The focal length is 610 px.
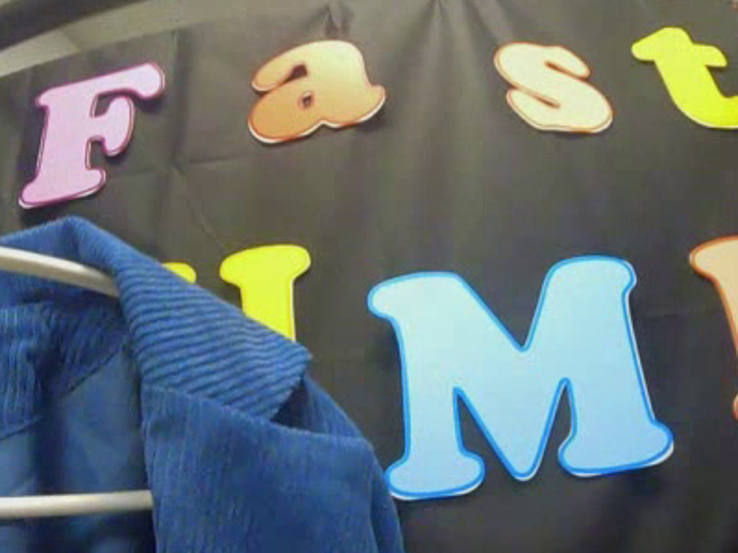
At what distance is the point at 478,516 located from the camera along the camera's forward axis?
0.624 metres

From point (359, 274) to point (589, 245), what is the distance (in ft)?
1.052

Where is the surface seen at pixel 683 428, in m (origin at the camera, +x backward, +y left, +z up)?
(-0.648, -0.406, -0.196)

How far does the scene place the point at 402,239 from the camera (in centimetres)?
81.7

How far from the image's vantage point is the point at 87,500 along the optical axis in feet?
0.538

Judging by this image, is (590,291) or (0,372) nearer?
(0,372)

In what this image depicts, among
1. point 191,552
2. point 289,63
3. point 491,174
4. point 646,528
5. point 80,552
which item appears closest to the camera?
point 191,552

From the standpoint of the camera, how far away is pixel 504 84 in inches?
36.07

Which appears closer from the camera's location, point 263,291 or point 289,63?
point 263,291

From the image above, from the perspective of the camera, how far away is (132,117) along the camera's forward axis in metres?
0.965

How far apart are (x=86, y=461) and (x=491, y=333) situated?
0.598 meters

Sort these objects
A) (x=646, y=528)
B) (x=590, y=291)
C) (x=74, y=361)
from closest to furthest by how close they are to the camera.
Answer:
(x=74, y=361) → (x=646, y=528) → (x=590, y=291)

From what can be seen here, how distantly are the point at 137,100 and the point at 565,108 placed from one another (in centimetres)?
73.8

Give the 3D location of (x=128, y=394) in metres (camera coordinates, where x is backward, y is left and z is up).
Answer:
(-0.193, 0.085, -0.047)

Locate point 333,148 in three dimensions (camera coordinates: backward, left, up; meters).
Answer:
(-0.907, 0.049, 0.227)

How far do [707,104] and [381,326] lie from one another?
2.400 ft

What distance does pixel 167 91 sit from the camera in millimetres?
998

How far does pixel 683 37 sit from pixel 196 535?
1.222m

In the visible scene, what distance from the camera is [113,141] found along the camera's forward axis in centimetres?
94.3

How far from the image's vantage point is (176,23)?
2.360 metres

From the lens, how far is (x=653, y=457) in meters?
0.632

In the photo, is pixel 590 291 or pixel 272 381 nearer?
pixel 272 381

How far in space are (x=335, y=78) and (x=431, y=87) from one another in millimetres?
164
